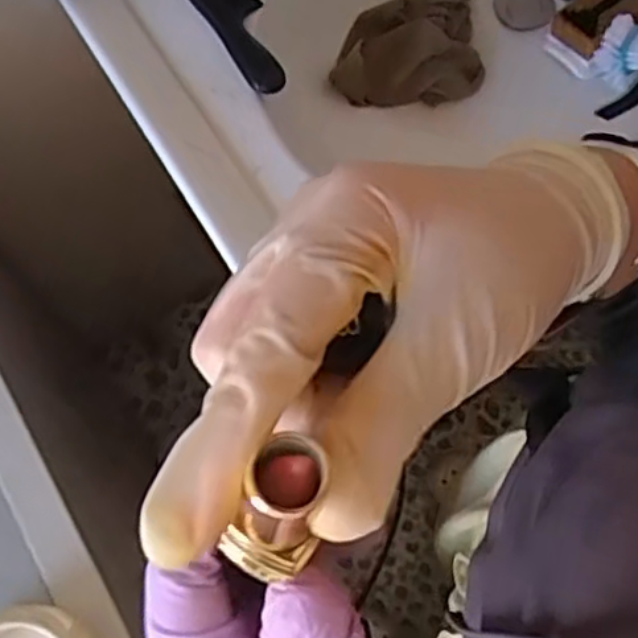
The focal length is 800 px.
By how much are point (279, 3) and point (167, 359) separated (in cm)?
77.1

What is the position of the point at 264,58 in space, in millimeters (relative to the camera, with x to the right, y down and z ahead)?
(-41, -197, 587)

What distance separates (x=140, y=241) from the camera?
40.72 inches

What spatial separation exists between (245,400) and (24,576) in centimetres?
42.5

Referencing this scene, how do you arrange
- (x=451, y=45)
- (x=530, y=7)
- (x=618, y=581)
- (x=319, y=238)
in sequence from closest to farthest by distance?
(x=319, y=238) < (x=618, y=581) < (x=451, y=45) < (x=530, y=7)

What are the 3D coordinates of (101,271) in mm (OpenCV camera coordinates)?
(-281, -64, 1041)

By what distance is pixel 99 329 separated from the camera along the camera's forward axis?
1105 mm

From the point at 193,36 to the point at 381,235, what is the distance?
1.577 feet

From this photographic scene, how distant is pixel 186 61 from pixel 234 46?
1.51 inches

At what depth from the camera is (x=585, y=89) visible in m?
0.708

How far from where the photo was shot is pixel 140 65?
580 millimetres

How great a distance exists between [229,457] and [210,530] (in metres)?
0.013

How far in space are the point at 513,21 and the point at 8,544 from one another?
63.0cm

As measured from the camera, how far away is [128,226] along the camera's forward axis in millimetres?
1006

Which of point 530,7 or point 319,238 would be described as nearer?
point 319,238

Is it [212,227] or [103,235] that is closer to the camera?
[212,227]

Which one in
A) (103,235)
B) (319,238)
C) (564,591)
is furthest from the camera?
(103,235)

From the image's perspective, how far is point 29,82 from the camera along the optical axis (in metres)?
0.748

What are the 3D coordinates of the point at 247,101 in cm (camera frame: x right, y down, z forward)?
(-5.4, -16.4, 58.6)

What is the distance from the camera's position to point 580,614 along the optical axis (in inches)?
13.28

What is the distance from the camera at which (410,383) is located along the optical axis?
179 millimetres

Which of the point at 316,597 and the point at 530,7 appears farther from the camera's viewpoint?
the point at 530,7

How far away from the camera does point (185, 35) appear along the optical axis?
60.2cm
